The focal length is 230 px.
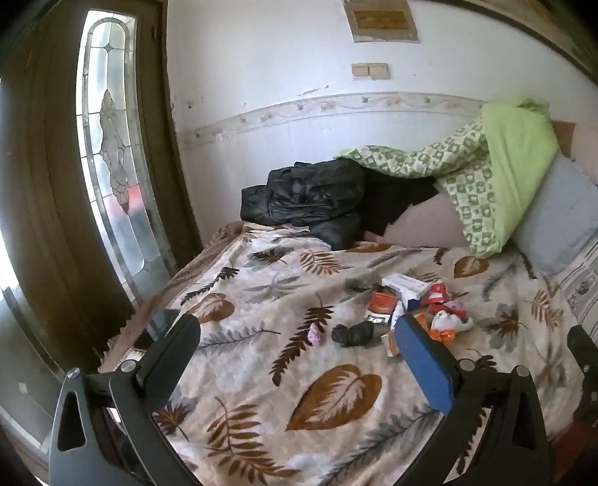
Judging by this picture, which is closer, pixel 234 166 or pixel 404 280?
pixel 404 280

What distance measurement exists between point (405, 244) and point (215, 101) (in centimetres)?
111.8

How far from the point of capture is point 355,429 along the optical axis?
24.5 centimetres

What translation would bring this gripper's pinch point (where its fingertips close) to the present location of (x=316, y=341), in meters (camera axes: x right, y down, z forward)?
(0.034, 0.142, 0.286)

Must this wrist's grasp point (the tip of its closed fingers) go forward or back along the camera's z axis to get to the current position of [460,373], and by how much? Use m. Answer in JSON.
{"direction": "back", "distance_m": 0.074}

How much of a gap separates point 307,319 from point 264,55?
1.151 m

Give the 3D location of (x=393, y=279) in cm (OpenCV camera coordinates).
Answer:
(22.2, 7.1, 50.0)

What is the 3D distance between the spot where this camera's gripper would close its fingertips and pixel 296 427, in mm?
260

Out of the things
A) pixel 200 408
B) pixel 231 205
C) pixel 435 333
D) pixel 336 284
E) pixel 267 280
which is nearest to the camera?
pixel 200 408

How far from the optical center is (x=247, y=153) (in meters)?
1.054

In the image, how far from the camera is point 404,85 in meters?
0.745

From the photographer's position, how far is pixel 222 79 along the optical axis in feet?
2.947

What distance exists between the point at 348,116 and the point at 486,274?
826 millimetres

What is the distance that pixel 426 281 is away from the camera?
1.768 feet

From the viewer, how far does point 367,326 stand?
400 millimetres

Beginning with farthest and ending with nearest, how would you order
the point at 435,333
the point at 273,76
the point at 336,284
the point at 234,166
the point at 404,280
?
the point at 234,166, the point at 273,76, the point at 336,284, the point at 404,280, the point at 435,333

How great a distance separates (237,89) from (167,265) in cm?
95.5

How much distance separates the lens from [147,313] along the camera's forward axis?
53.0 cm

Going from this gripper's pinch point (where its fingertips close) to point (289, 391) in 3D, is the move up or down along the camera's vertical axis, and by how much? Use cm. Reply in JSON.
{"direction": "down", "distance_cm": 19.5}

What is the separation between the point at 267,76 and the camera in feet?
2.829

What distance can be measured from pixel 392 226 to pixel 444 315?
1.476ft

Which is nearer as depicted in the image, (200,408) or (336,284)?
(200,408)

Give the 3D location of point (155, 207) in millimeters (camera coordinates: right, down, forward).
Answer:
(-684, -201, 938)

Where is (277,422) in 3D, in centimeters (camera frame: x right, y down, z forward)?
(-3.1, 25.7, 27.0)

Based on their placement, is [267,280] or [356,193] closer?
[267,280]

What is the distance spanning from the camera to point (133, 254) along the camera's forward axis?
82.5 centimetres

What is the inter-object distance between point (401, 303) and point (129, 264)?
102.1 cm
